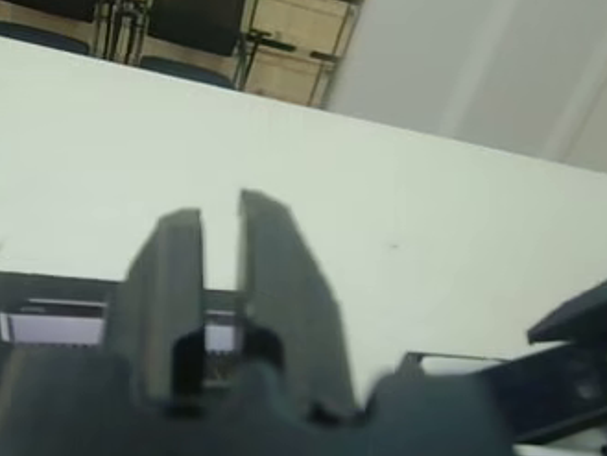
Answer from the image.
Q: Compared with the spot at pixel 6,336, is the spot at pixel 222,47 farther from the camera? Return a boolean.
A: True
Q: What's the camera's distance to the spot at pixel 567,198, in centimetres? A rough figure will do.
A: Around 66cm.
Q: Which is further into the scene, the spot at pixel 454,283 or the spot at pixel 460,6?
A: The spot at pixel 460,6.
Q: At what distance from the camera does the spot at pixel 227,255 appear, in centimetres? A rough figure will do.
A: Around 27cm.
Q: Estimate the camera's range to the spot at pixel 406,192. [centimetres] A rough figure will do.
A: Around 49cm.
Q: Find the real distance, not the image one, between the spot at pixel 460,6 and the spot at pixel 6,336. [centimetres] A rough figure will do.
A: Around 273cm.
